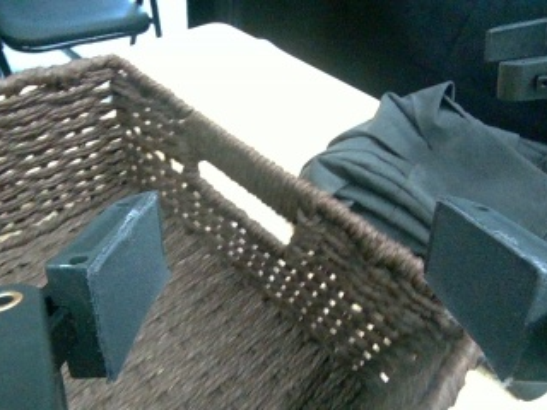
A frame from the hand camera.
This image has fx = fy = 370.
Q: Tell me which of the point at (205, 217) and the point at (455, 226) sits nearer to the lens.
A: The point at (455, 226)
Q: how about the point at (423, 318), is it farther than 7.9 cm from the camera
A: Yep
Q: From where this photo was taken, how far away is the point at (301, 383)?
A: About 22.7 cm
Q: I need to know which is nearer the camera, the point at (228, 311) or the point at (399, 118).
A: The point at (228, 311)
Q: Depth estimate for the point at (82, 327), please.
A: About 7.0 cm
Q: Straight-line distance, the point at (228, 311) to the point at (205, 217)?
A: About 6.6 cm
